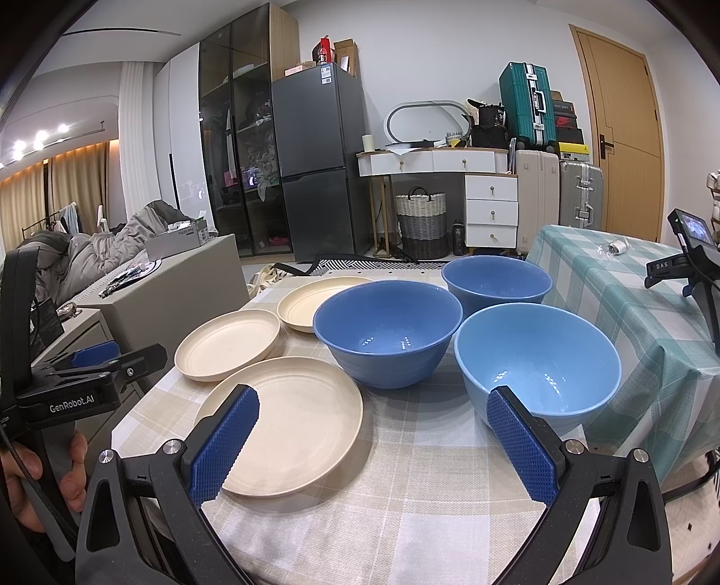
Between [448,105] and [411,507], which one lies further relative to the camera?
[448,105]

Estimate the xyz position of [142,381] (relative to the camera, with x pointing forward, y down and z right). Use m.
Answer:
(0.425, 0.150, -0.494)

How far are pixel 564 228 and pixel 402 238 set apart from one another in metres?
1.31

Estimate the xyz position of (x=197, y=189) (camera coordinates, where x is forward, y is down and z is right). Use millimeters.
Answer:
(1957, -1110, -1587)

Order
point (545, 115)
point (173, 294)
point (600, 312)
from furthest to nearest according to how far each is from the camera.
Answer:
point (545, 115) > point (173, 294) > point (600, 312)

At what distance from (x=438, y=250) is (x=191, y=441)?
73.26 inches

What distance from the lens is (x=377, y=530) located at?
6.85 inches

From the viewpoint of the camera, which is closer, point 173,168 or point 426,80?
point 426,80

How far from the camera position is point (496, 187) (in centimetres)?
146.3

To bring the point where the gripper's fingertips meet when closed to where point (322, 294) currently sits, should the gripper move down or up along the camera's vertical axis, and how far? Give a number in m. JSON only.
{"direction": "up", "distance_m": 0.072}

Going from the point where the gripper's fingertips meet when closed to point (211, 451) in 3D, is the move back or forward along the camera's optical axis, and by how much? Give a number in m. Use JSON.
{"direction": "back", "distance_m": 0.063}

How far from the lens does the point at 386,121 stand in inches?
68.01

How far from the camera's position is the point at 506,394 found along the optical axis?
9.4 centimetres

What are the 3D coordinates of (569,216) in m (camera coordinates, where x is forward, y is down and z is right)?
(1.373, -0.612, 1.267)

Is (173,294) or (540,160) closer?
(173,294)

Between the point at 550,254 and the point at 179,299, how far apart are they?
2.911ft

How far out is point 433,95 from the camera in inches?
62.17

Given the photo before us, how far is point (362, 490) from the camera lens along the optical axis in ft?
0.70

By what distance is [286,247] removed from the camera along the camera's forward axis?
83.32 inches

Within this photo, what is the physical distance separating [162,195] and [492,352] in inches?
123.97

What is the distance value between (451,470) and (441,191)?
1.95 m

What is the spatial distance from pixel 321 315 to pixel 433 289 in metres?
0.15

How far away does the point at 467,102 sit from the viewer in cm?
138.6

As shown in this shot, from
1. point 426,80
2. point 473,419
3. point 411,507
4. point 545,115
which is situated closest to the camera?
point 411,507

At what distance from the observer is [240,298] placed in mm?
758

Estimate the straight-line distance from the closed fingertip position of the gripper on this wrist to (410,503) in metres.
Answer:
0.15

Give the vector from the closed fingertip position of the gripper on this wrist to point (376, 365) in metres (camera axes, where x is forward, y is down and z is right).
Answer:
(0.130, 0.015, 0.003)
